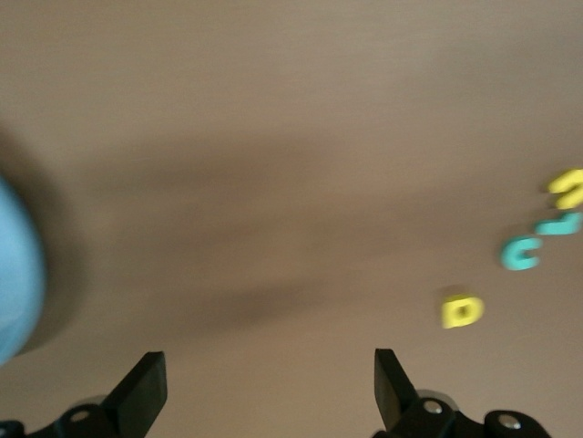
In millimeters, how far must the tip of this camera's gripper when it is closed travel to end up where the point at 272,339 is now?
106

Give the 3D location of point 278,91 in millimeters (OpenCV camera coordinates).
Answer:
(-9, -77, 207)

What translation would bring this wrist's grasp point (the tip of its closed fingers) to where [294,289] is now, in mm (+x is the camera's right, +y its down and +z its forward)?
(11, -14, 89)

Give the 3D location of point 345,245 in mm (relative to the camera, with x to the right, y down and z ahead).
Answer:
(35, 15, 244)

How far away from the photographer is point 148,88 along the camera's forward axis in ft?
0.662

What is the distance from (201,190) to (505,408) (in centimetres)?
31.8

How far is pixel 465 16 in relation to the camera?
20.1cm

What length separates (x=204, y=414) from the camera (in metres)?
0.288

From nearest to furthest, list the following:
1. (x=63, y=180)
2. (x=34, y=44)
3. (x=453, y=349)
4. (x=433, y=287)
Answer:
1. (x=34, y=44)
2. (x=63, y=180)
3. (x=433, y=287)
4. (x=453, y=349)

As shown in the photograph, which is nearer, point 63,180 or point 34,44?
point 34,44

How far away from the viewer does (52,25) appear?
0.617 ft

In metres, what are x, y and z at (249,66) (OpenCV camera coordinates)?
(-0.026, -0.090, 0.202)

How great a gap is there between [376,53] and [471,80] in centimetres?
6.2

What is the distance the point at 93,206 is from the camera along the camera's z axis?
0.223 meters

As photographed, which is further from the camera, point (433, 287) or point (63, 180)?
point (433, 287)

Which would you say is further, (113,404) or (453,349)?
(453,349)

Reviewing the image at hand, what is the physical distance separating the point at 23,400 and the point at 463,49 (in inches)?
15.56

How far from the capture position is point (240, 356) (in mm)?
271

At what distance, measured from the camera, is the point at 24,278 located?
0.221 m

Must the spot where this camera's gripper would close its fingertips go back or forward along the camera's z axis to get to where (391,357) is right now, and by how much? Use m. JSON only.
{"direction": "back", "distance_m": 0.025}

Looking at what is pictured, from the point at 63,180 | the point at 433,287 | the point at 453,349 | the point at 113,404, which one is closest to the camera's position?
the point at 113,404

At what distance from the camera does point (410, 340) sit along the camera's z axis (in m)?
0.277

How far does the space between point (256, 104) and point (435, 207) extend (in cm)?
13.6

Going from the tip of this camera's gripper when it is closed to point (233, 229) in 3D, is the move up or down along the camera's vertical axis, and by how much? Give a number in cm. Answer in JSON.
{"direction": "up", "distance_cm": 5.8}

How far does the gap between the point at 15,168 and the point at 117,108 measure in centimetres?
7.4

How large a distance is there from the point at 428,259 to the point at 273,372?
14.8cm

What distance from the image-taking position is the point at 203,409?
28.6 centimetres
